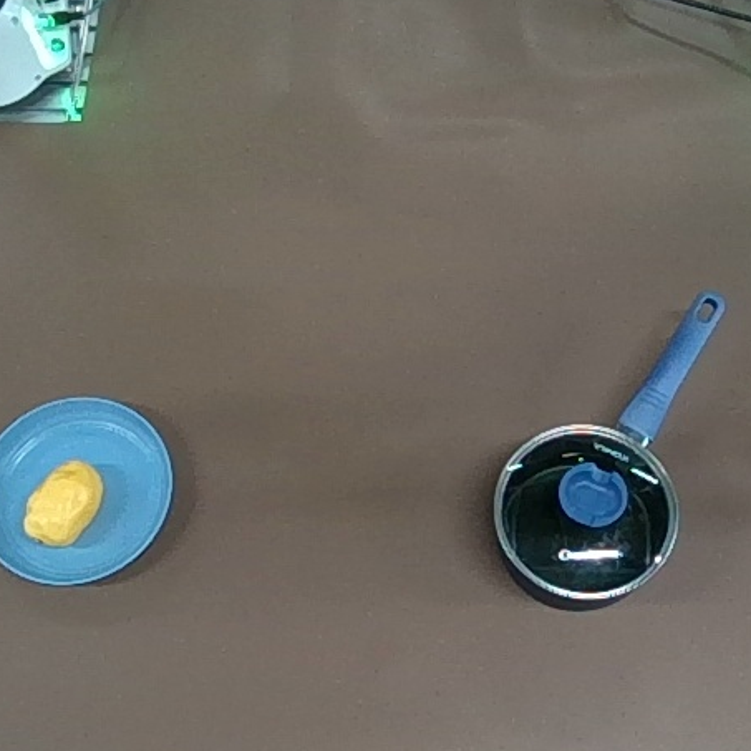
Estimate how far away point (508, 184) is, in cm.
121.4
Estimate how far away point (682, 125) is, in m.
1.248
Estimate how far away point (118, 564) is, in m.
1.076
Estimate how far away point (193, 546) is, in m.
1.089
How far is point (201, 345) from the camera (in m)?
1.164
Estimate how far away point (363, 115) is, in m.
1.240
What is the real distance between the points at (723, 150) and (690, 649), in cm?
58.2
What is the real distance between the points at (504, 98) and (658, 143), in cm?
18.5
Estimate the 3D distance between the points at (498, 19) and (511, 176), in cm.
21.3
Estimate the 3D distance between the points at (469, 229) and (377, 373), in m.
0.203
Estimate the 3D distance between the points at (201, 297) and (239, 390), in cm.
12.1
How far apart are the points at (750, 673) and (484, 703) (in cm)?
25.9
